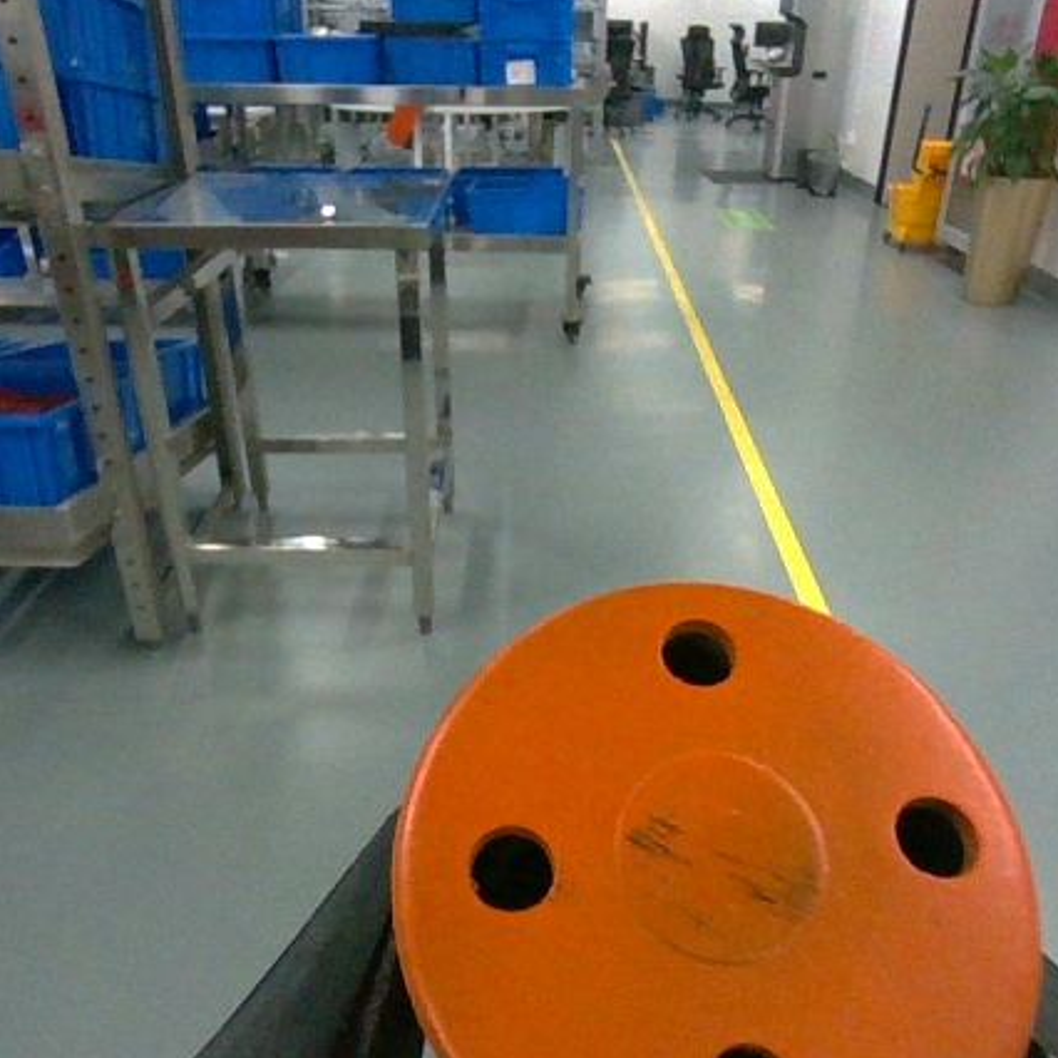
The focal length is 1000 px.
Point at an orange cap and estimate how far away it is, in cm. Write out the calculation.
Pixel: (716, 907)
Opposite edges: (396, 884), (1031, 884)
Span in pixels = 1031 - 396 = 635 px
True span: about 4.4 cm
Depth = focal length * true span / span in pixels = 1000 * 4.4 / 635 = 6.9 cm
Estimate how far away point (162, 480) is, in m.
1.83
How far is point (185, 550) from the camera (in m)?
1.90
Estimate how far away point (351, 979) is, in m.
0.07
